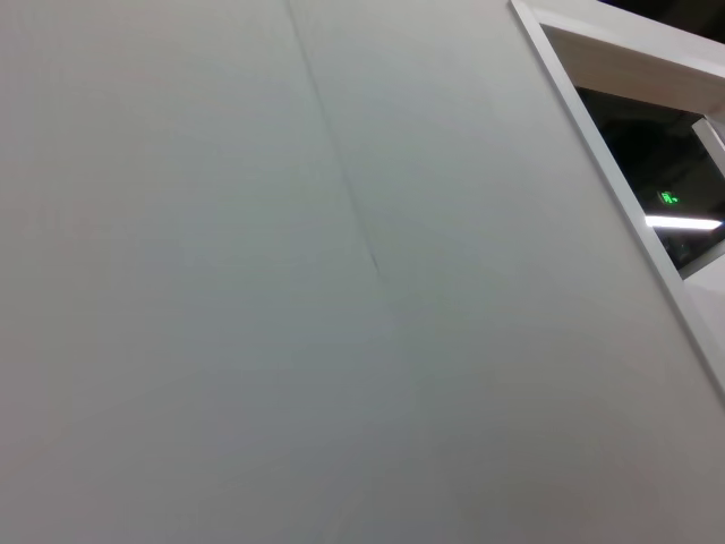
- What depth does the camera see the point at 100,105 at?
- About 72.5 cm
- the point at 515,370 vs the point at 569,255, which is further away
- The point at 569,255
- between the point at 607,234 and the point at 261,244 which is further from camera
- The point at 607,234
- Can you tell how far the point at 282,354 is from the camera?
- About 69.2 cm
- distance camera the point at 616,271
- About 106.6 cm
